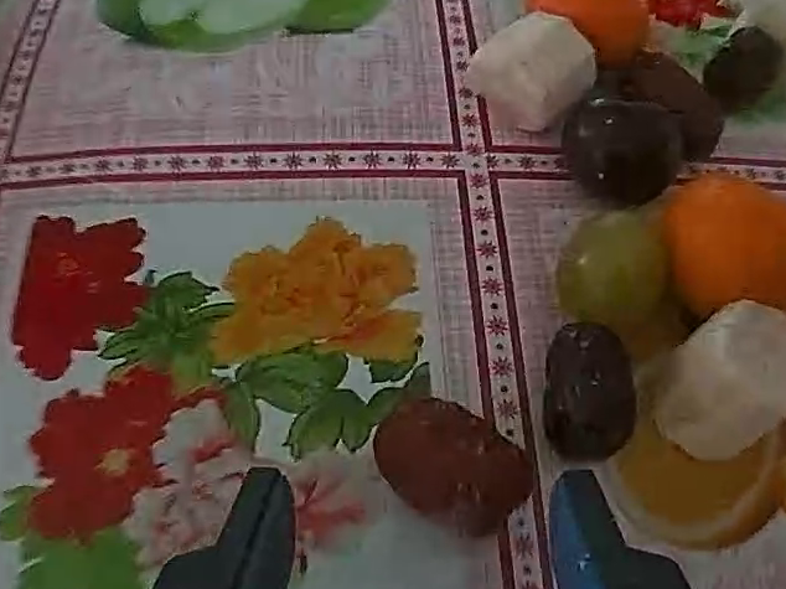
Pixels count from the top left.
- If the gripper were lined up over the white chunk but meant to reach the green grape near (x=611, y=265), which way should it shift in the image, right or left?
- left
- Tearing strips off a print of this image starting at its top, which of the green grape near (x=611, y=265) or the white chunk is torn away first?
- the green grape
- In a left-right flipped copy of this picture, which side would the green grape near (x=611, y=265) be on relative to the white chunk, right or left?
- right
